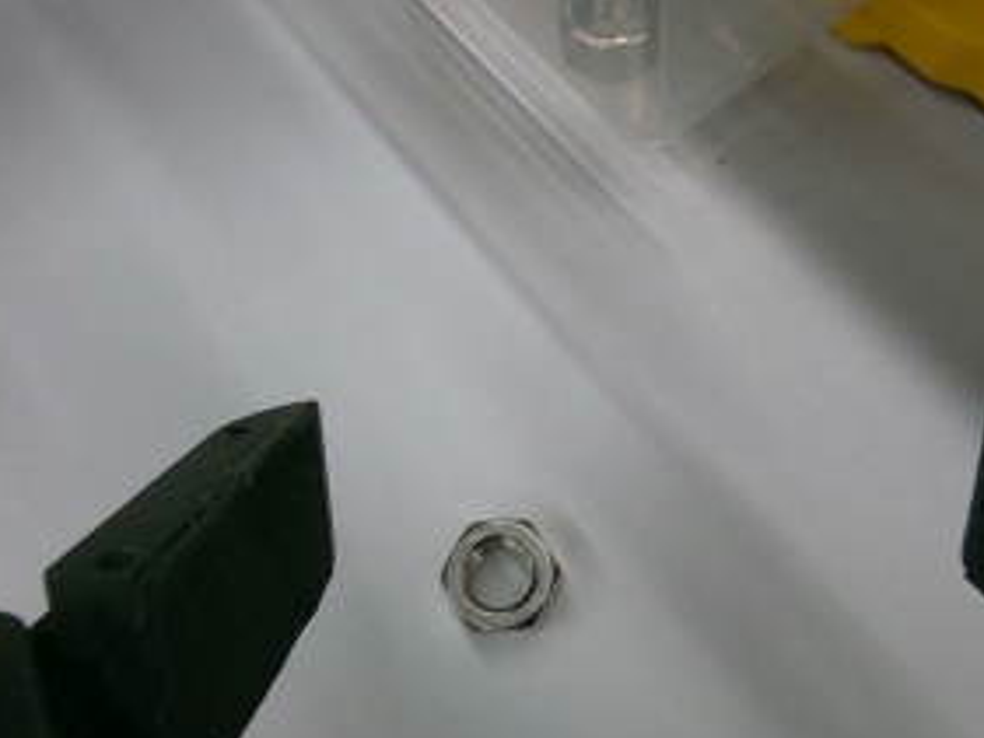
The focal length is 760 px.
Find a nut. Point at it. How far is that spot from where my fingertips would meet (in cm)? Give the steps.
Where the fingertips would meet: at (643, 445), depth ≈ 11.2 cm
Nut: at (499, 536), depth ≈ 15.8 cm
Forward = object depth − fingertip depth = 15.8 − 11.2 = 4.6 cm
Right of the fingertips ≈ -2.6 cm
Down from the fingertips ≈ 2.2 cm
Straight-line distance = √(forward² + right² + down²) = √(4.6² + (-2.6)² + 2.2²) = 5.7 cm
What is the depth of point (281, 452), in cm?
8.4
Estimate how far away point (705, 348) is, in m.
0.173
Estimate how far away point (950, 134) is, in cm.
18.9
